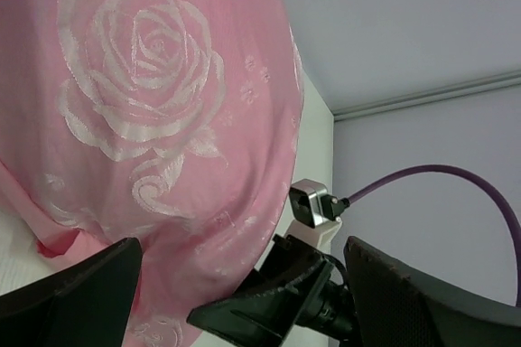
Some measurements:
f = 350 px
In a straight line, how far is the pink cloth located at (115, 111) from the fingertips? Roughly is fine.
Answer:
Around 4 in
